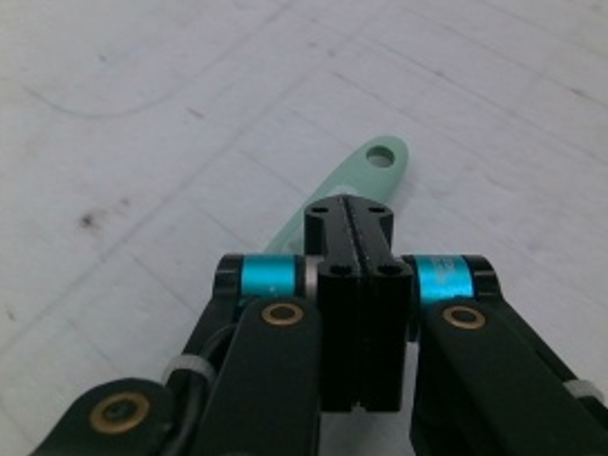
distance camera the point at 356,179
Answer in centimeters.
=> 11.0 cm
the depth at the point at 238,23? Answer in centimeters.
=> 15.6 cm
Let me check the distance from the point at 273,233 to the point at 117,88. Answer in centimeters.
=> 7.0 cm
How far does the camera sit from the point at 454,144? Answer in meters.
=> 0.132 m
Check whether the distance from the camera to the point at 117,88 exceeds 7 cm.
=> Yes
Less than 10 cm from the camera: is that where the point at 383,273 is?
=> Yes
